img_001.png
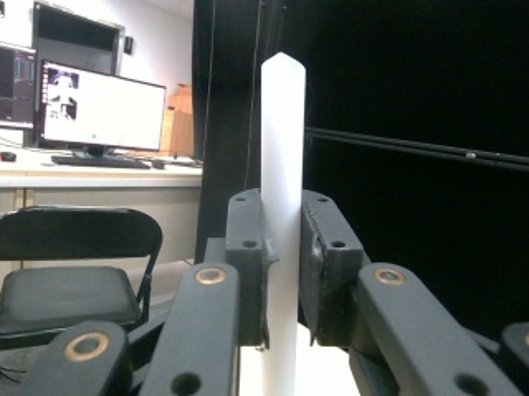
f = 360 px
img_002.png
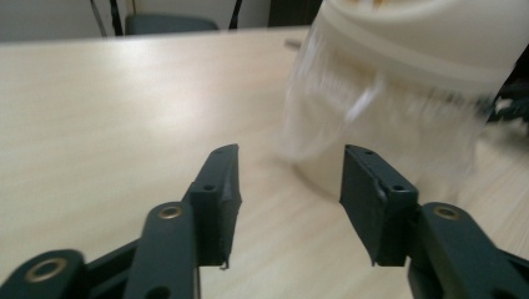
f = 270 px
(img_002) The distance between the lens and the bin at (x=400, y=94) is 0.16 m.
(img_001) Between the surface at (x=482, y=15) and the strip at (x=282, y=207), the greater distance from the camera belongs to the surface at (x=482, y=15).
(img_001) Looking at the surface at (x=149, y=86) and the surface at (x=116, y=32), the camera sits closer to the surface at (x=149, y=86).
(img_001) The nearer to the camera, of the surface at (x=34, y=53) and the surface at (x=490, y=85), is the surface at (x=490, y=85).
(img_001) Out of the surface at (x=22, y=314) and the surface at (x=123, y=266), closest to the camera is the surface at (x=22, y=314).
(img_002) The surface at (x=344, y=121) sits 0.17 m from the camera.
